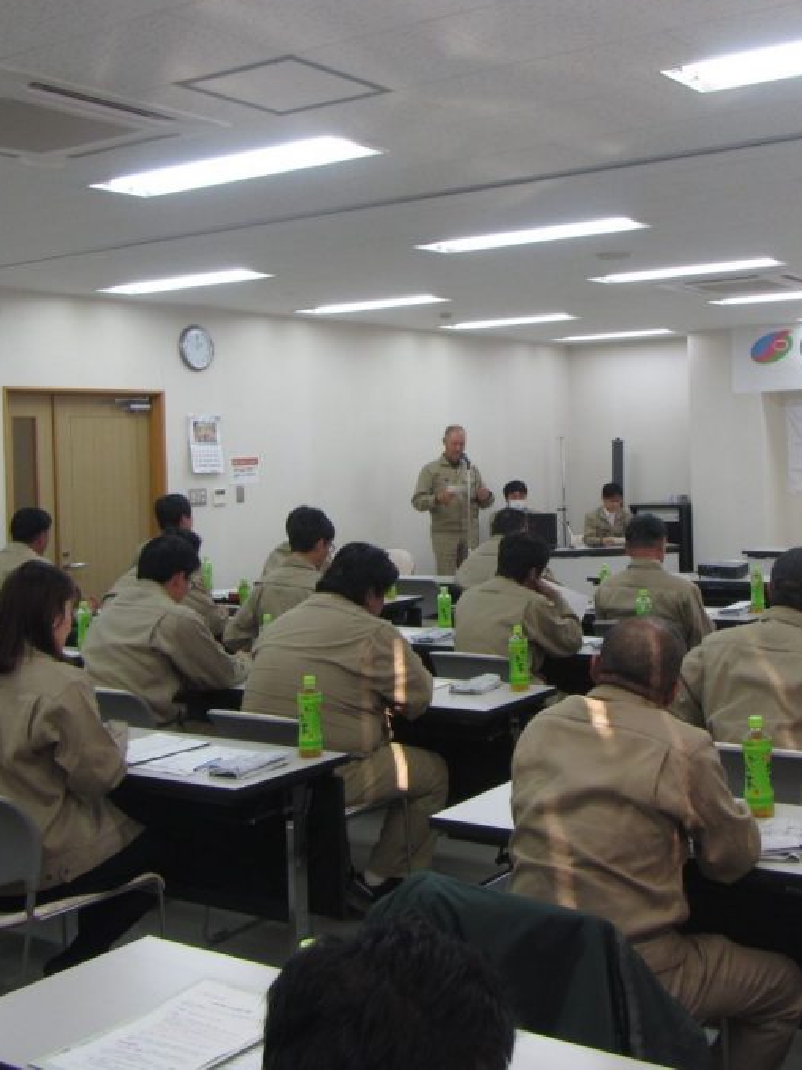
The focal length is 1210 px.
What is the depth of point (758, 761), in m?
2.832
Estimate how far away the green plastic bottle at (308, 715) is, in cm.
363.9
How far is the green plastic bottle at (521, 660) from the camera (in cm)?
466.4
